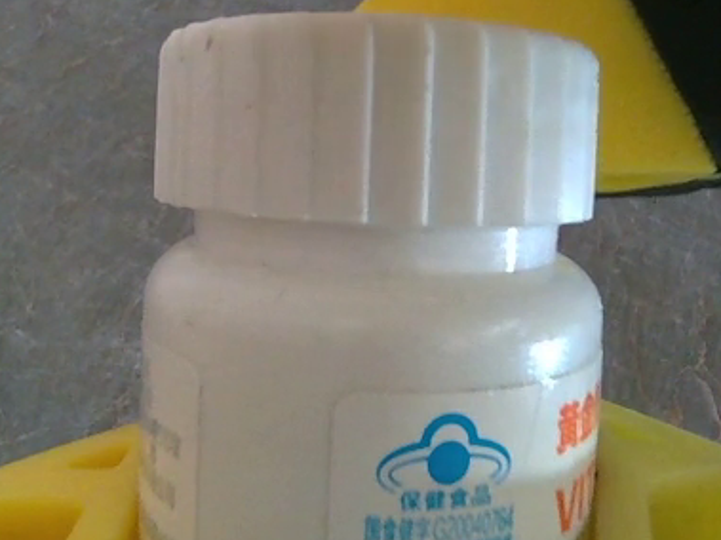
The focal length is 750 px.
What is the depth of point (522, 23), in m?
0.11
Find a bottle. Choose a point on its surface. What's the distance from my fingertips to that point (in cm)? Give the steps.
Where the fingertips would meet: pixel (363, 444), depth ≈ 9.4 cm
Bottle: pixel (364, 432), depth ≈ 5.5 cm
Forward = object depth - fingertip depth = 5.5 - 9.4 = -3.9 cm
Right of the fingertips ≈ 0.0 cm
Down from the fingertips ≈ -1.5 cm
Total distance = √(forward² + right² + down²) = √((-3.9)² + 0.0² + (-1.5)²) = 4.2 cm
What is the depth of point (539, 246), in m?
0.07
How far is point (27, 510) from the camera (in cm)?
7.0
